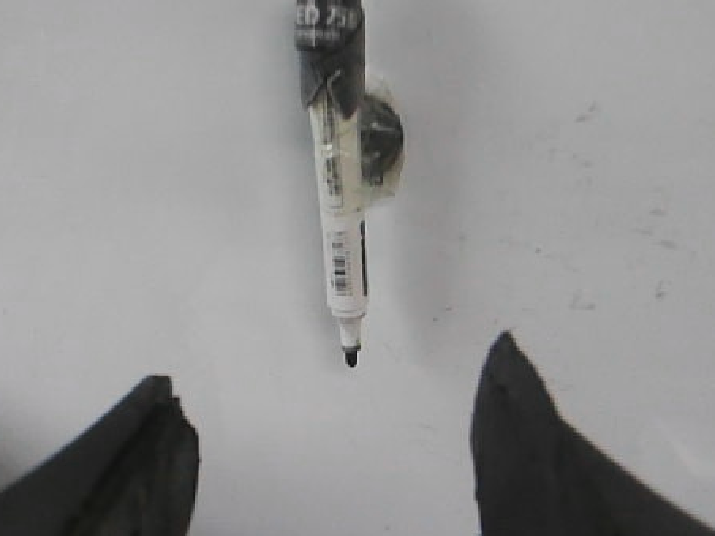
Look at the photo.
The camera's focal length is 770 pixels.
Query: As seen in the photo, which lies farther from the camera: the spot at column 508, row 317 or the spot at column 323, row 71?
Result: the spot at column 508, row 317
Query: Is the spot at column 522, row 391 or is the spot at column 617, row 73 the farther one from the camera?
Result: the spot at column 617, row 73
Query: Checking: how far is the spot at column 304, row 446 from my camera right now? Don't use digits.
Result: thirty-three centimetres
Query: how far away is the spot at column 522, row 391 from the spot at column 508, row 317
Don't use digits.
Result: eighteen centimetres
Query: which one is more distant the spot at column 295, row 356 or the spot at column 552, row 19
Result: the spot at column 295, row 356
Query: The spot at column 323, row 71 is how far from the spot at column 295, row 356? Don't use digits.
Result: thirteen centimetres
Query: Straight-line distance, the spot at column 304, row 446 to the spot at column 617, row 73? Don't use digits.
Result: nineteen centimetres
